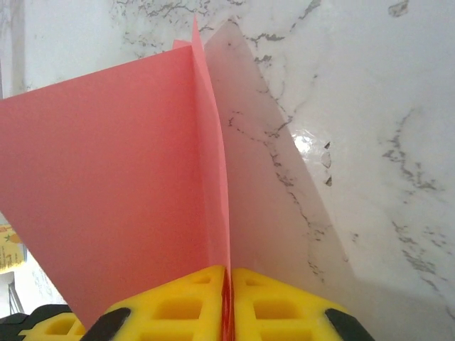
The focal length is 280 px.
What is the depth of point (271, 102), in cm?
9.1
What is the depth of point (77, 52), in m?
0.209
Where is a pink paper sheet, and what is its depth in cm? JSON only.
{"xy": [114, 186], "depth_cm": 9.4}
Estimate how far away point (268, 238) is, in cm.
9.6
